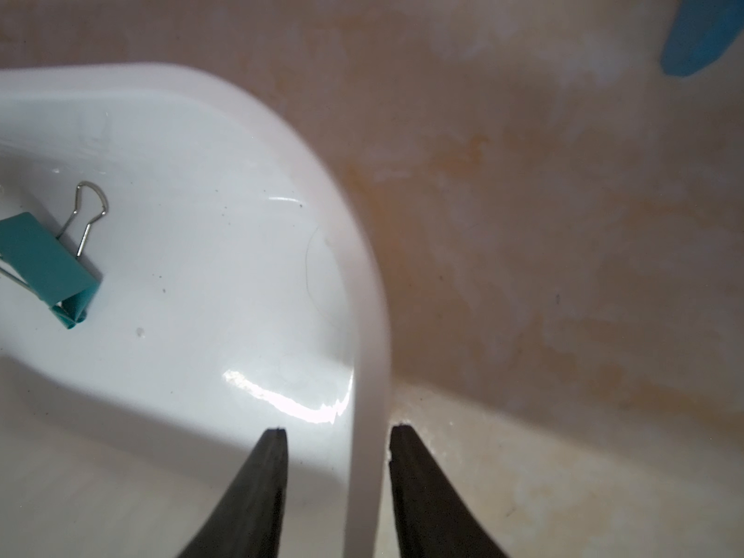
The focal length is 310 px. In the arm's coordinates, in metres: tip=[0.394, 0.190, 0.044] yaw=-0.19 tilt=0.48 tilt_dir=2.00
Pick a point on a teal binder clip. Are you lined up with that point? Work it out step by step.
Teal binder clip: pixel (54, 275)
Where the gripper would land: (355, 404)
Offset right in the picture ~ -0.142 m
Offset up in the picture ~ 0.045 m
Picture right, in the arm's axes = (cos(yaw), sin(yaw)) = (cos(-0.19), sin(-0.19)) = (0.982, -0.189)
Picture up, in the arm's axes = (-sin(yaw), cos(yaw)) = (0.189, 0.982)
Move = offset right * picture right + offset up * picture up = -0.142 * (0.982, -0.189) + 0.045 * (0.189, 0.982) = (-0.131, 0.071) m
New position = tip + move = (0.394, 0.190) + (-0.131, 0.071) = (0.263, 0.261) m
Distance to move = sqrt((-0.131)**2 + 0.071**2) = 0.149 m
Lined up (within 0.02 m)? 0.149 >= 0.02, so no
